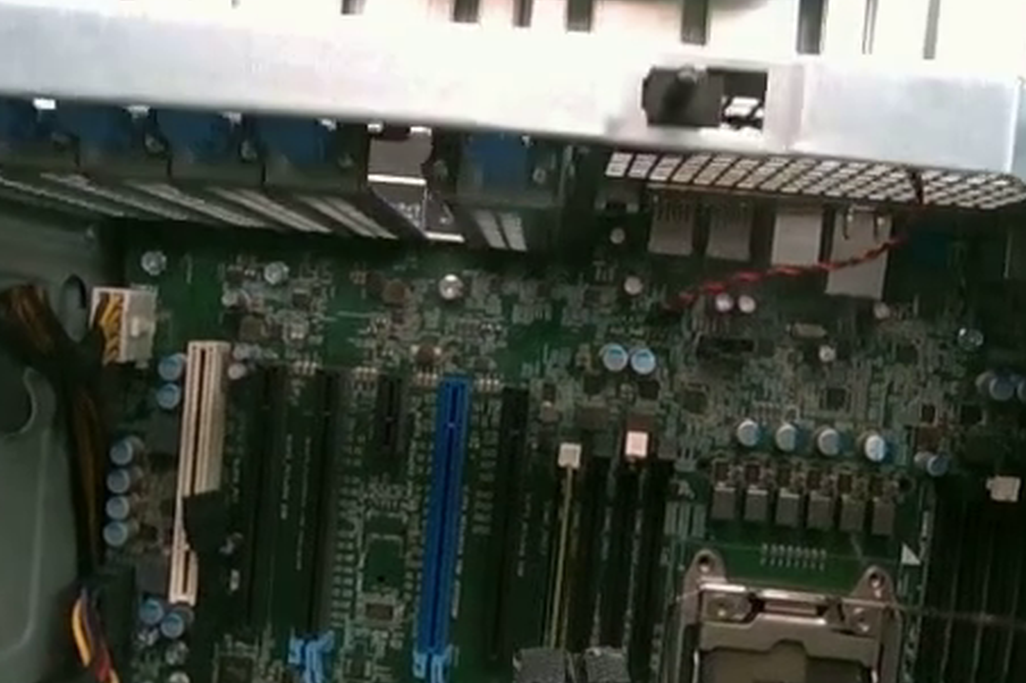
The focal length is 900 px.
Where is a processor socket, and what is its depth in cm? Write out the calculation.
Location: (772, 670)
Edge pixels: (666, 657), (897, 678)
Size in pixels = √((897 - 666)² + (678 - 657)²) = 232 px
Physical size ≈ 7.7 cm
Depth = focal length × physical size / size in pixels = 900 × 7.7 / 232 = 29.9 cm
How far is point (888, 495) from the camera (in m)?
0.293
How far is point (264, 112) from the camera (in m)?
0.147
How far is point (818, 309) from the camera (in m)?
0.292
